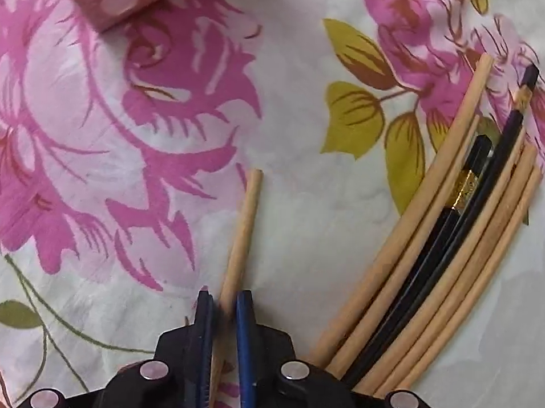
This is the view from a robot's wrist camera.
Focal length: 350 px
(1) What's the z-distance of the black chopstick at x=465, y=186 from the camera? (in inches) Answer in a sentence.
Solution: It's roughly 4.9 inches from the lens.
